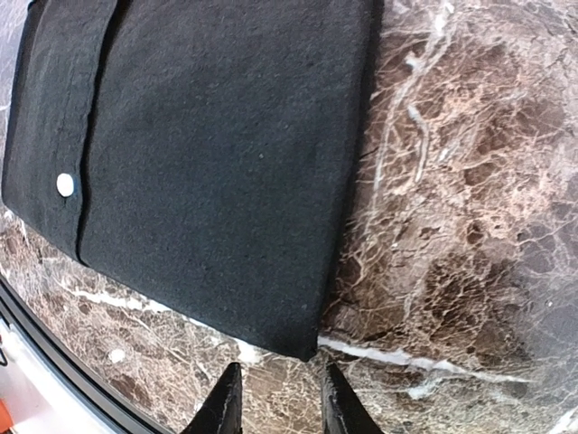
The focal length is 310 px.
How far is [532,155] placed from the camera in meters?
0.079

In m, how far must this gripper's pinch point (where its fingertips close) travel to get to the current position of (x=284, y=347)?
0.017

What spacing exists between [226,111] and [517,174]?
10.4 cm

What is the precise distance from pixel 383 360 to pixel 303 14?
5.12 inches

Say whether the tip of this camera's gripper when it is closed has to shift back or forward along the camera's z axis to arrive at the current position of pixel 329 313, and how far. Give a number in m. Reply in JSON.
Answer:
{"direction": "forward", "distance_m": 0.018}

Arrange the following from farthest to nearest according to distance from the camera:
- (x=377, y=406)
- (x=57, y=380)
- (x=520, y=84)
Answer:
(x=57, y=380)
(x=377, y=406)
(x=520, y=84)

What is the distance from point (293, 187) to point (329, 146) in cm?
1.8

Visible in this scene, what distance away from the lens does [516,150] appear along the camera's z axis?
0.266 feet

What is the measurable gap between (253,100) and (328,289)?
2.85 inches

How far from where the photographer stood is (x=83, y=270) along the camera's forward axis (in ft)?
0.563

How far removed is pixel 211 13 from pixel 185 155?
0.194 ft

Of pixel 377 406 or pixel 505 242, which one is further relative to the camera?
pixel 377 406

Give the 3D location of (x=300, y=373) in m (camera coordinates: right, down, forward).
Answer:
(0.008, 0.066, 0.119)

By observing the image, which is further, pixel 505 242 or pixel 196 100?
pixel 196 100

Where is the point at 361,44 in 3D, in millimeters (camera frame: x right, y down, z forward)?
(27, -58, 90)

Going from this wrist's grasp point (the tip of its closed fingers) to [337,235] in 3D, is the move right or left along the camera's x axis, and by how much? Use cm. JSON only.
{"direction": "right", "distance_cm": 1.9}

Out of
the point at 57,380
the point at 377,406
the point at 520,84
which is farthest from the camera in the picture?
the point at 57,380

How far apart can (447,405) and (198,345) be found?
116 millimetres

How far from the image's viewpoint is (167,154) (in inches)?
4.59

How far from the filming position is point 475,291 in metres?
0.091

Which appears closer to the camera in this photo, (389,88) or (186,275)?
(389,88)

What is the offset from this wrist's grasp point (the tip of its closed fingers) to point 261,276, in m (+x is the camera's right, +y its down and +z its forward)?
(-0.007, -0.031, 0.015)

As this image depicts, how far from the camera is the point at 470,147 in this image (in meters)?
0.087

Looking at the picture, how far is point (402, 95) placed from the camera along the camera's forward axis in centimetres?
9.4

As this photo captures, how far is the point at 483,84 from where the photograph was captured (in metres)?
0.083

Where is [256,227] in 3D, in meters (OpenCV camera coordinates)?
(-0.009, 0.003, 0.107)

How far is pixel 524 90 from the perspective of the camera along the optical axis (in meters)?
0.077
